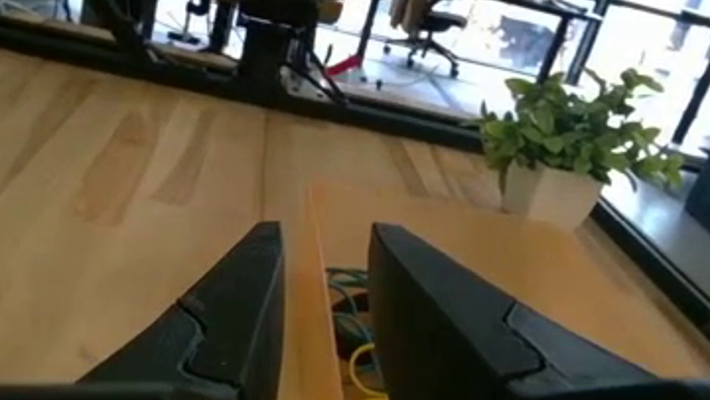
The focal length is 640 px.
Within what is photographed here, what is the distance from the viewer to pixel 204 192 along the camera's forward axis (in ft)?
1.673

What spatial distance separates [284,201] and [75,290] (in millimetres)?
212

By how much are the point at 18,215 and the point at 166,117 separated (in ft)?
0.822

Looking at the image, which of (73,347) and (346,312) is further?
(346,312)

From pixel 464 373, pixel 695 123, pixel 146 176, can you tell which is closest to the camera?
pixel 464 373

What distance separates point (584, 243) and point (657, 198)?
3520 mm

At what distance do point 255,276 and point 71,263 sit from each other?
336 mm

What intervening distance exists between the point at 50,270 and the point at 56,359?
7.5 centimetres

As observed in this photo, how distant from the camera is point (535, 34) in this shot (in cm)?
441.2

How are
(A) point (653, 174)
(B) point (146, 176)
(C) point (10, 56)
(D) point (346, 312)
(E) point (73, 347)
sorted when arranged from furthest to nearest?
(C) point (10, 56)
(A) point (653, 174)
(B) point (146, 176)
(D) point (346, 312)
(E) point (73, 347)

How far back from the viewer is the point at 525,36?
4420 millimetres

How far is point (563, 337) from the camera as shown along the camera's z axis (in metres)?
0.073

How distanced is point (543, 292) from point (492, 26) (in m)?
4.194

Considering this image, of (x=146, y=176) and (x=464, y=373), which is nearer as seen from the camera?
(x=464, y=373)

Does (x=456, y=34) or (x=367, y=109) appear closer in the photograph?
(x=367, y=109)

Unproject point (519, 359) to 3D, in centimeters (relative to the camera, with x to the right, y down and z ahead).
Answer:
(1.6, 1.6, 6.8)

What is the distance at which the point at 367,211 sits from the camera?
0.445 meters

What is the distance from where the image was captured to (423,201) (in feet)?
1.477

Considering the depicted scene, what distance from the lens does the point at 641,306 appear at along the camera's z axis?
0.546 meters

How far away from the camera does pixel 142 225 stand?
440mm

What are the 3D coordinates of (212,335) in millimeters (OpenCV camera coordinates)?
(-15, 14, 67)

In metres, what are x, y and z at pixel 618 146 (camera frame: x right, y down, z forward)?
(0.220, -0.046, 0.570)

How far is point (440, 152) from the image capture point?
772 millimetres
